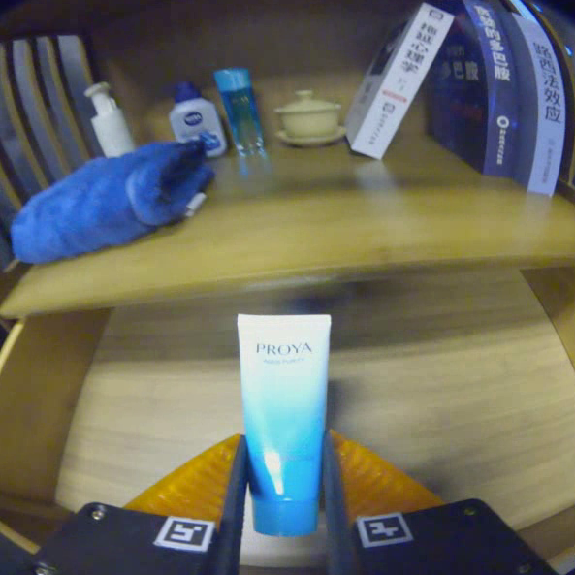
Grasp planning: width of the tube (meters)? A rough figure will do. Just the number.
0.03

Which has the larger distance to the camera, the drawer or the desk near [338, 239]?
drawer

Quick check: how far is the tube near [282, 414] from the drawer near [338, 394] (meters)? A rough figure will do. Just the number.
0.13

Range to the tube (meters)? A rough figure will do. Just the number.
0.12

